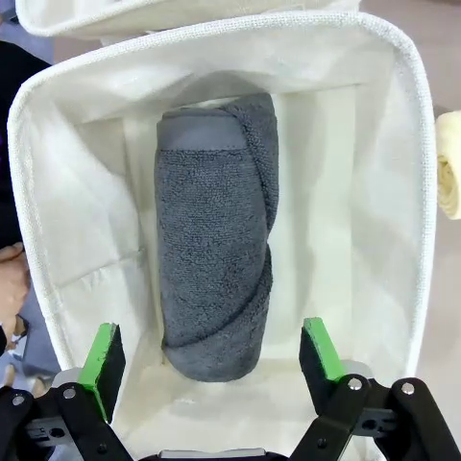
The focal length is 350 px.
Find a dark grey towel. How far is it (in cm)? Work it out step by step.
Pixel: (212, 240)
Edge pixels: (157, 237), (268, 237)
Size in the image = 268 − 157 = 111 px
True size ≈ 7.8 cm
Distance from the camera = focal length × true size ÷ size in the image = 350 × 7.8 ÷ 111 = 24.6 cm
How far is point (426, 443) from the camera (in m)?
0.065
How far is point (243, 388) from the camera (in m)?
0.293
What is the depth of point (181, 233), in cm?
23.3
